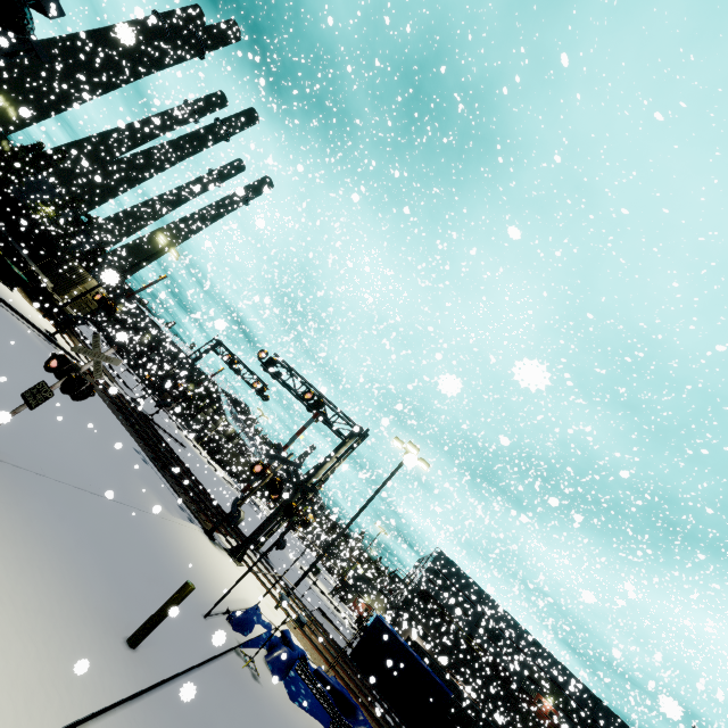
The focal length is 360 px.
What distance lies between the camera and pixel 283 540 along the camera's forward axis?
26.3 meters

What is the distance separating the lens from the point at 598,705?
45844 mm

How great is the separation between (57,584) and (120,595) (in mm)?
1547

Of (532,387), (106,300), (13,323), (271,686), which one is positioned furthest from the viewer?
(106,300)

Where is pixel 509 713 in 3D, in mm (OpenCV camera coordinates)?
(18079, 43603, 45375)

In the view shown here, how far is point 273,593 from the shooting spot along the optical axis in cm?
1869

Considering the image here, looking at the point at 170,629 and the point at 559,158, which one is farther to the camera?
the point at 170,629

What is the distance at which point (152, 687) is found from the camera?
5.88 meters

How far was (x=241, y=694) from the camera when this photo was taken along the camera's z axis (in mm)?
8273

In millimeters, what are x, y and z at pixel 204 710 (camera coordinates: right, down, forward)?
(-2926, 6341, 6664)

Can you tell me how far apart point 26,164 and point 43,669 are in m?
111

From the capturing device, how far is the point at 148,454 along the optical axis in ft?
67.3

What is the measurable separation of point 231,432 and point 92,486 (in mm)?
65104

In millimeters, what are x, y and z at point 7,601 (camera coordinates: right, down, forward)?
(-4592, 3054, 4688)

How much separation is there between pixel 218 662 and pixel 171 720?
3.11 meters

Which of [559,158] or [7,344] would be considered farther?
[7,344]

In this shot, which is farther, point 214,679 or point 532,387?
point 214,679

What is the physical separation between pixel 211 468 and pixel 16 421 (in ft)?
134

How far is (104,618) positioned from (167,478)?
1537 centimetres

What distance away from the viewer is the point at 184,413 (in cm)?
5684

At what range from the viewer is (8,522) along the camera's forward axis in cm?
586

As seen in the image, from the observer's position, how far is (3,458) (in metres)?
7.13

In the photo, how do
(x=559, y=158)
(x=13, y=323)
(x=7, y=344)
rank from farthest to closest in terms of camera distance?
(x=13, y=323) → (x=7, y=344) → (x=559, y=158)
